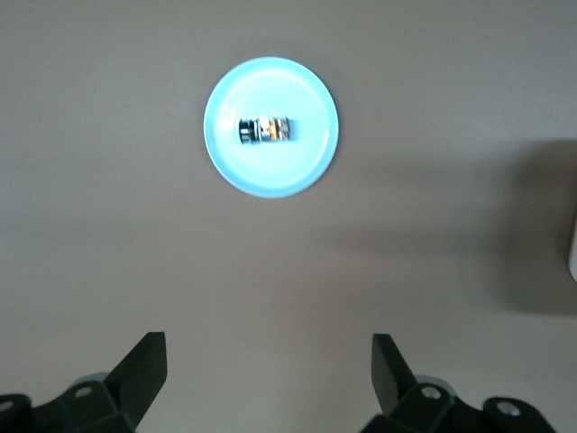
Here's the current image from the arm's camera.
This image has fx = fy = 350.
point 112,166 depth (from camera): 52.3cm
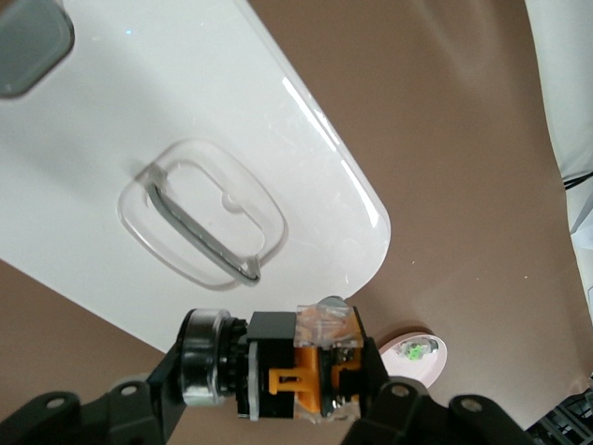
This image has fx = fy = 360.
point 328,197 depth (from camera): 30.3cm
